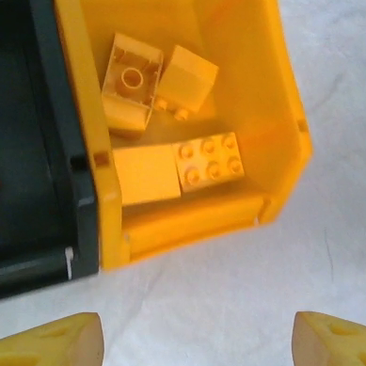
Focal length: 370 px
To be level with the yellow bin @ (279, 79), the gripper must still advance 14.7 centimeters.
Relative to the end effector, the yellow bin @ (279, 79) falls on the right.
